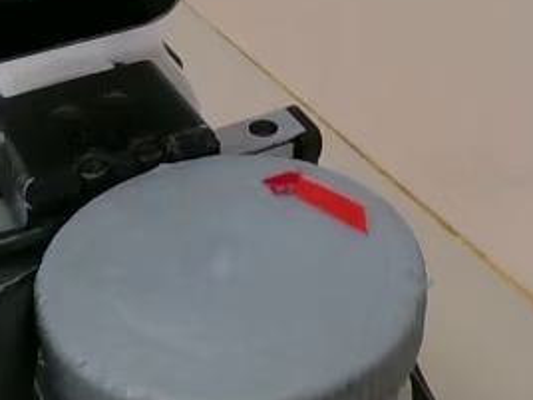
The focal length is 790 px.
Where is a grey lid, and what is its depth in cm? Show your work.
Pixel: (221, 323)
Endpoints: (38, 310), (424, 310)
Span in the image = 424 − 38 = 386 px
Actual span ≈ 4.4 cm
Depth = focal length × actual span ÷ span in the image = 790 × 4.4 ÷ 386 = 9.0 cm
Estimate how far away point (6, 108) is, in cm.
13.9
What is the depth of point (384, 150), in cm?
46.7
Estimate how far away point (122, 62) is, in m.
0.150
